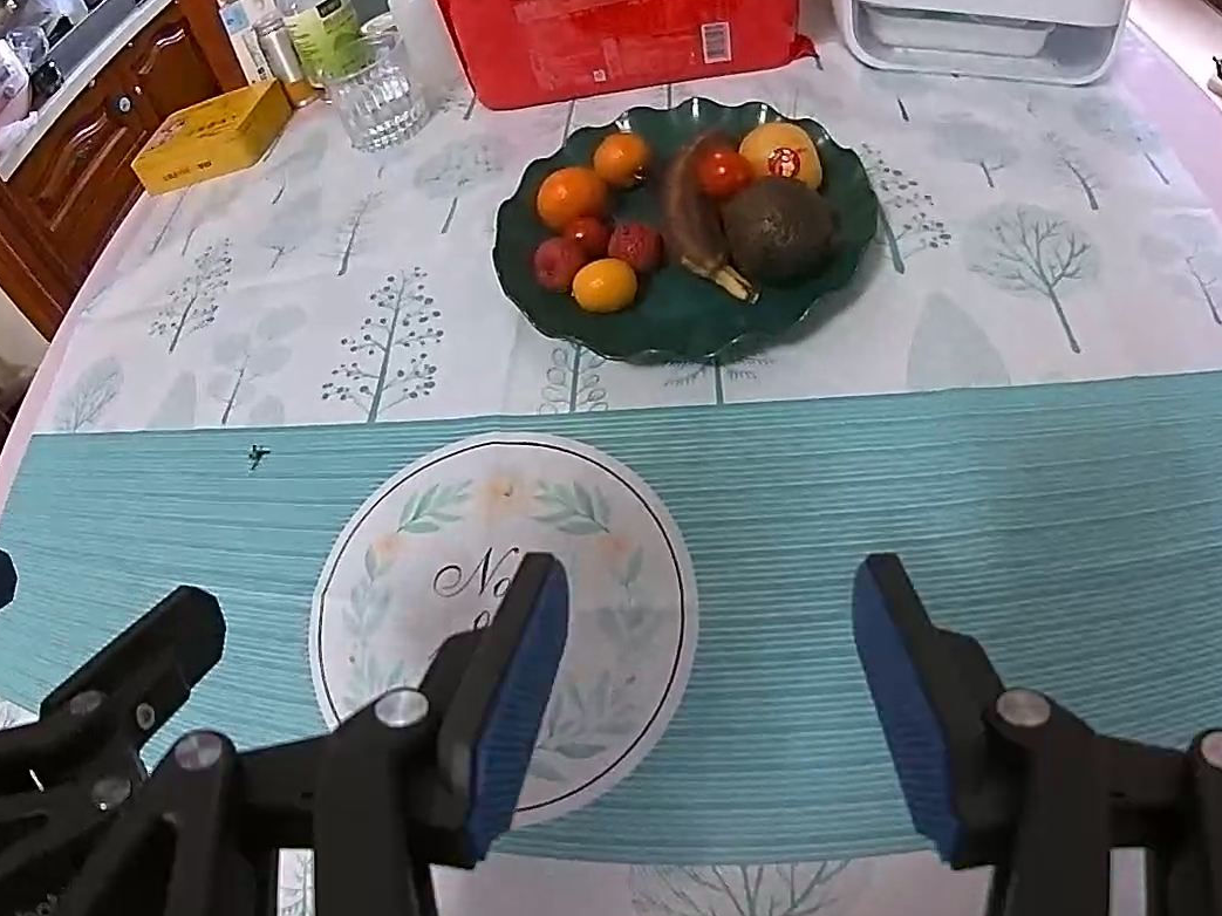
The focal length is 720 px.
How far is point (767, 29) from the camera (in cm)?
54.0
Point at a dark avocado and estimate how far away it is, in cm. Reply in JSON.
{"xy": [780, 230], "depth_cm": 37.8}
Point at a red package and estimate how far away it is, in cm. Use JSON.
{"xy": [696, 2], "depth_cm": 50.4}
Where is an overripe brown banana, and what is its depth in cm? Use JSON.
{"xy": [696, 234], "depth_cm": 40.4}
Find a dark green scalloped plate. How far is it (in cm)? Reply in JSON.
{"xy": [683, 314], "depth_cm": 41.2}
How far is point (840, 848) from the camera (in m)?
0.245
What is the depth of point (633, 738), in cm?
28.1
